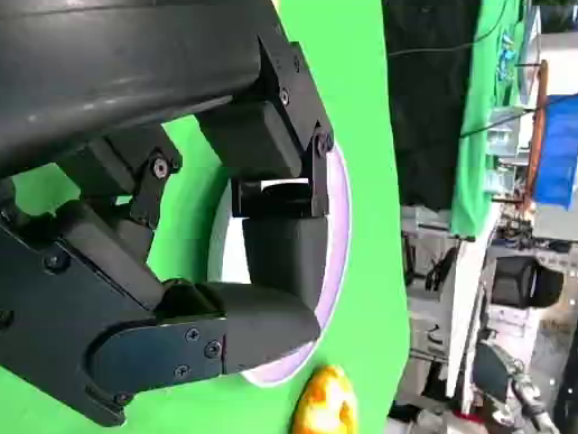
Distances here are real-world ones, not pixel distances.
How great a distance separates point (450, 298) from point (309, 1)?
111.9 centimetres

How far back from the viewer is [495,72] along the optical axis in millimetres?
847

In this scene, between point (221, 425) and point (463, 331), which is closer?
point (221, 425)

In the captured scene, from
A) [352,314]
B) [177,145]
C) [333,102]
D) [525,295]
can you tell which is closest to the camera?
[177,145]

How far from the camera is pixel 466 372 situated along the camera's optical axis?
245.0cm

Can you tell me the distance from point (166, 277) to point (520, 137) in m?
0.91

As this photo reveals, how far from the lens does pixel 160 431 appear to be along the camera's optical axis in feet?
0.82

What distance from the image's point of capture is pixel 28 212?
0.544ft

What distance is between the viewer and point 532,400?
2.29 metres

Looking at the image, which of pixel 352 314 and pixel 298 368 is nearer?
pixel 298 368

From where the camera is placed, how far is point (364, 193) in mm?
543

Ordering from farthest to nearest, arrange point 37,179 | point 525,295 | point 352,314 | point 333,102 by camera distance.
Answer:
point 525,295 → point 352,314 → point 333,102 → point 37,179

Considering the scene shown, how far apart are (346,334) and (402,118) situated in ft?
1.79

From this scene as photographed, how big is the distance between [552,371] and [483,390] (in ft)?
7.93

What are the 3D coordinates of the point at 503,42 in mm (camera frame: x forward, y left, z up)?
(877, -424, 348)

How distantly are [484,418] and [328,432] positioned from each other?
260.1cm

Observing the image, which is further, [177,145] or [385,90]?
[385,90]

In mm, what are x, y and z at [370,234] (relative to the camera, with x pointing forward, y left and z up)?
(582, -105, -23)

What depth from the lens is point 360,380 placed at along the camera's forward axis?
0.62m

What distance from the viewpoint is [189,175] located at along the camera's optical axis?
24.9cm

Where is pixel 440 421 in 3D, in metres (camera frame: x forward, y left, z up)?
(2.552, -0.856, -1.159)

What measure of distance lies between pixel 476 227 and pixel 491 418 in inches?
80.51

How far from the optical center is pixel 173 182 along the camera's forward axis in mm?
238
